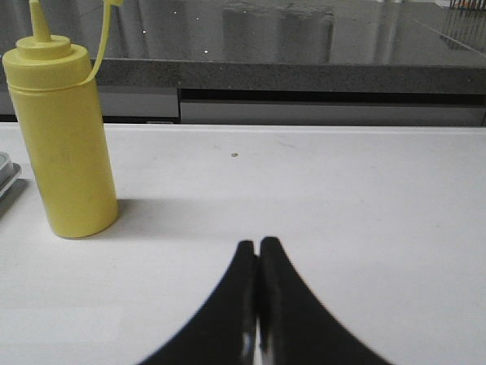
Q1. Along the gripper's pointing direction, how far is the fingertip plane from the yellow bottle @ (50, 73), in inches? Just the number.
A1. 7.8

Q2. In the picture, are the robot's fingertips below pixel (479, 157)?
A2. yes

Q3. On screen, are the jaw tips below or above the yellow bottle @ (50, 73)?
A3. below

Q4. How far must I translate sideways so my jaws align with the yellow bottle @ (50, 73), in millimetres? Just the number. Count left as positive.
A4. 156

